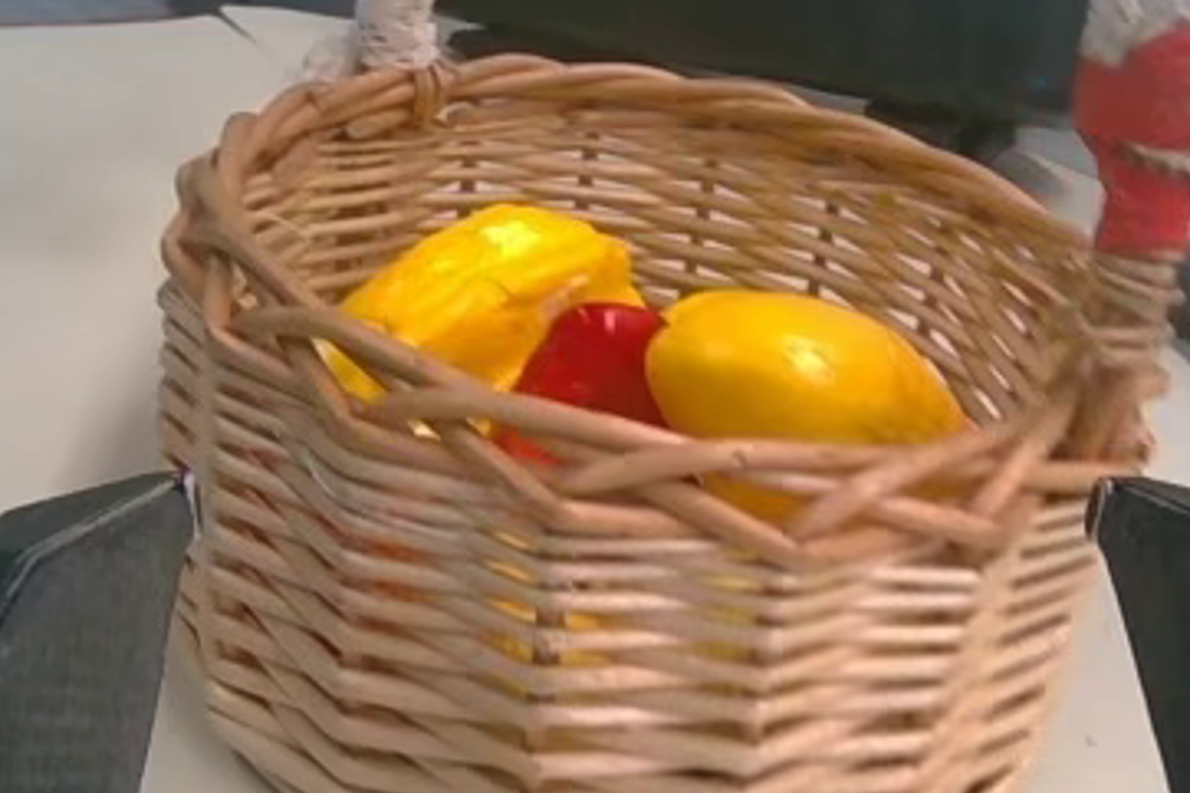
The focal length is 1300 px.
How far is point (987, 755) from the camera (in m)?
0.224
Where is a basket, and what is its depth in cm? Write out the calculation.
Position in the image: (639, 679)
Endpoints: (162, 301), (1168, 301)
Size in pixels = 1168 - 162 = 1006 px
Real size ≈ 16.2 cm
Depth = focal length × real size / size in pixels = 1300 × 16.2 / 1006 = 20.9 cm
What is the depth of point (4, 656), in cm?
6.7
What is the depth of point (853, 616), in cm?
18.6
